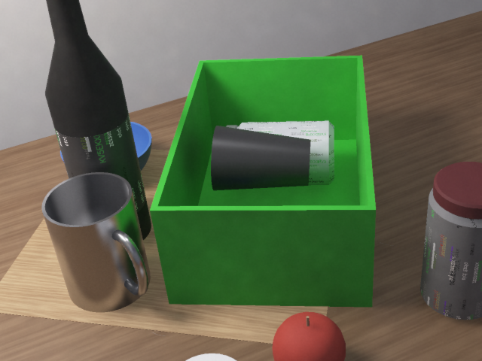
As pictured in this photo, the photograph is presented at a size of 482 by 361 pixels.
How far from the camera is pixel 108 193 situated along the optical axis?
2.318 ft

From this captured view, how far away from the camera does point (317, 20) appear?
129.6 cm

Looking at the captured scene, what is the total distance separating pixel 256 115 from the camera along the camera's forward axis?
89.5 cm

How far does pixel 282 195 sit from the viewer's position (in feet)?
2.68

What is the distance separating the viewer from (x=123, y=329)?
671 mm

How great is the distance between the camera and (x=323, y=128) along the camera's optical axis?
2.589 ft

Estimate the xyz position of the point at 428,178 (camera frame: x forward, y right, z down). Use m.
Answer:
(0.826, 0.224, -0.002)

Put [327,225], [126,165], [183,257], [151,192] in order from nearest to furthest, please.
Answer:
[327,225], [183,257], [126,165], [151,192]

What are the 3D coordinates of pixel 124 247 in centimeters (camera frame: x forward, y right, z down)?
(63.2, -10.6, 6.2)

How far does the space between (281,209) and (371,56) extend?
0.56 m

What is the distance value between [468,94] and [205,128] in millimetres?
384

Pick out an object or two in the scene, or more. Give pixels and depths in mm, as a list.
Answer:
- cup (257, 159): 724 mm

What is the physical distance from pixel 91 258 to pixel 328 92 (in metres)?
0.38

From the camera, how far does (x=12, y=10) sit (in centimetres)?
105.3

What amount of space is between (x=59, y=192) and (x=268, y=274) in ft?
0.73

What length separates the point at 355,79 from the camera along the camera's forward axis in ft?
2.79

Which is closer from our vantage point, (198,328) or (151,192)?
(198,328)
